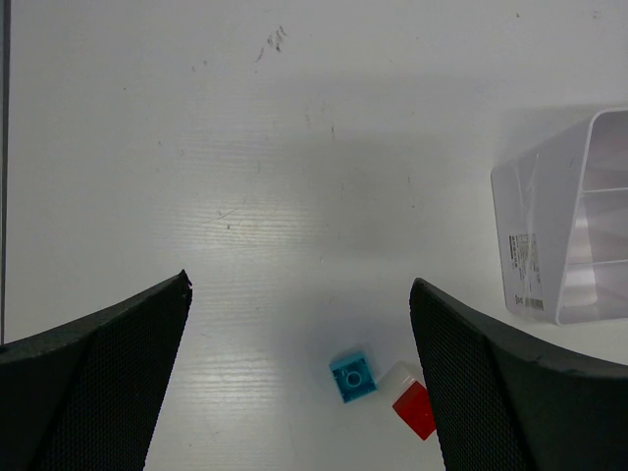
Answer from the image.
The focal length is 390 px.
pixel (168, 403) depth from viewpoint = 13.4 in
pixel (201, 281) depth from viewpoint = 13.8 in
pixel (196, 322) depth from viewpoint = 13.7 in
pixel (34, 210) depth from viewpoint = 13.6 in
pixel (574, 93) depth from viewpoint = 15.0 in
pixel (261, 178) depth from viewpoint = 14.1 in
